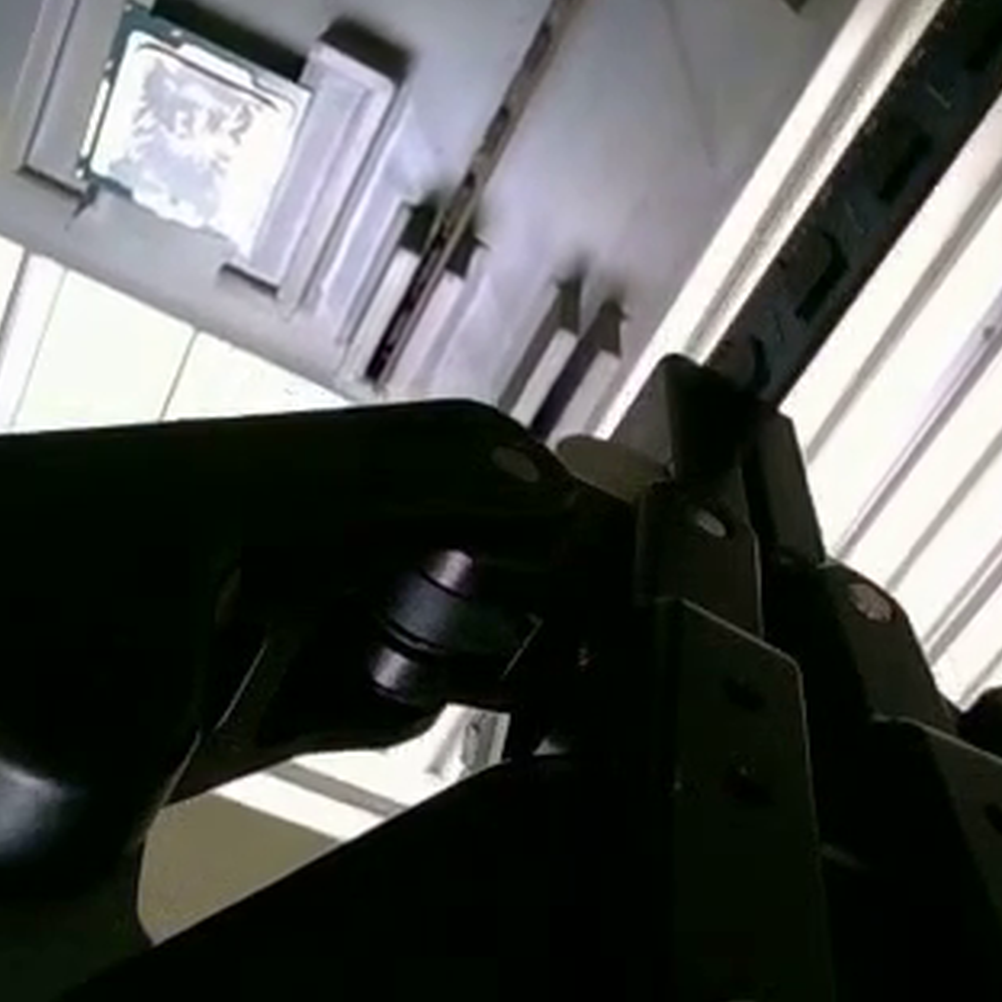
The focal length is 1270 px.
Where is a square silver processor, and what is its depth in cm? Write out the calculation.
Location: (191, 139)
Edge pixels: (100, 93), (283, 171)
Size in the image = √((283 - 100)² + (171 - 93)²) = 199 px
Real size ≈ 3.7 cm
Depth = focal length · real size / size in the image = 1270 · 3.7 / 199 = 23.6 cm
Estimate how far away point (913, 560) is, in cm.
32.4
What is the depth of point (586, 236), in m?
0.27
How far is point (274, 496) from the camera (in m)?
0.09
